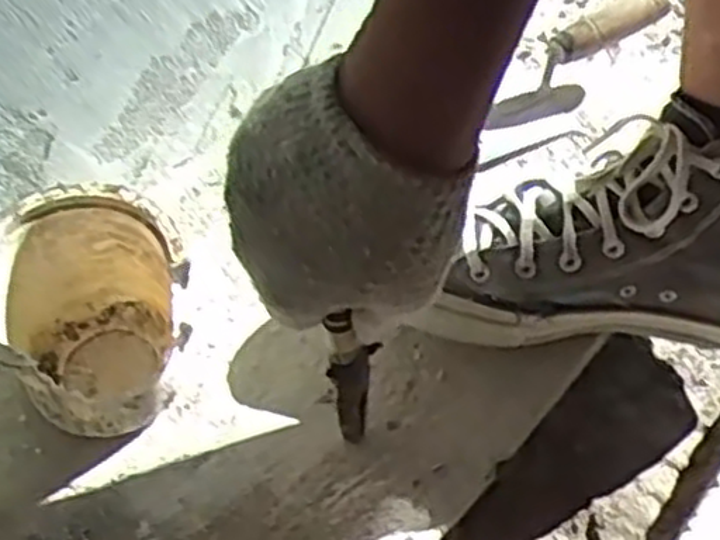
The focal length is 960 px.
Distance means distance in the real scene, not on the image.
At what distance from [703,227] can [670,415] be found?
151 mm

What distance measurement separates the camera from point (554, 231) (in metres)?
0.540

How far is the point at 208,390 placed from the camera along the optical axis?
550 mm

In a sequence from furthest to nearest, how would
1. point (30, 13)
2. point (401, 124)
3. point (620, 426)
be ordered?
point (620, 426) → point (30, 13) → point (401, 124)

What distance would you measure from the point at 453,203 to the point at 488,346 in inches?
9.00

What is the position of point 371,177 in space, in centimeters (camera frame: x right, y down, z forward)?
(0.4, -3.2, 33.6)

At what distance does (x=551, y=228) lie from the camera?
540 mm

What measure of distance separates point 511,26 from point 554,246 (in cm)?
22.6

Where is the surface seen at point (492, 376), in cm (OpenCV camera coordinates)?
(7.7, 6.2, 56.5)

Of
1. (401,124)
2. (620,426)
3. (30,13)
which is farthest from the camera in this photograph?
(620,426)

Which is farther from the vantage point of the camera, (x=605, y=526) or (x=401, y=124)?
(x=605, y=526)

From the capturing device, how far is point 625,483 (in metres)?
0.568

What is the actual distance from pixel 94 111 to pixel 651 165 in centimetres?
31.1

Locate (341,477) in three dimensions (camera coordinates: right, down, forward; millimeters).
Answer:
(-10, 113, 524)

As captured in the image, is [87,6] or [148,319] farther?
[148,319]

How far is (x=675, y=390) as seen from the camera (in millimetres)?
621

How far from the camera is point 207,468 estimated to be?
52.1cm

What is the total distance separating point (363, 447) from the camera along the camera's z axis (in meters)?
0.534

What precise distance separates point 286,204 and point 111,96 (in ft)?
0.812

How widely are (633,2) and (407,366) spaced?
311mm

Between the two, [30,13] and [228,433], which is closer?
[30,13]

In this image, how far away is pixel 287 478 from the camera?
521 mm

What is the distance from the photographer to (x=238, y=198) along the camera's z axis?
37.2cm
